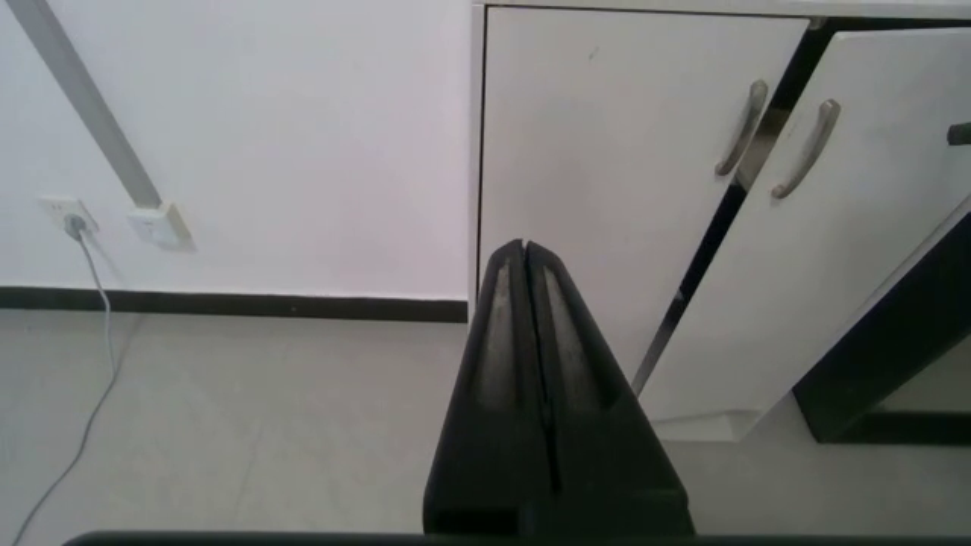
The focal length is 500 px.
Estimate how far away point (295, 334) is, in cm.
117.8
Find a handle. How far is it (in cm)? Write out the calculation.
Position in the image: (760, 88)
Edges: (724, 174), (764, 82)
Apparent span = sqrt((764 - 724)**2 + (174 - 82)**2) = 100 px
True span ~ 9.6 cm
Depth = focal length * true span / apparent span = 500 * 9.6 / 100 = 48.0 cm
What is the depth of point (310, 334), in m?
1.18
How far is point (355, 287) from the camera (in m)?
1.13
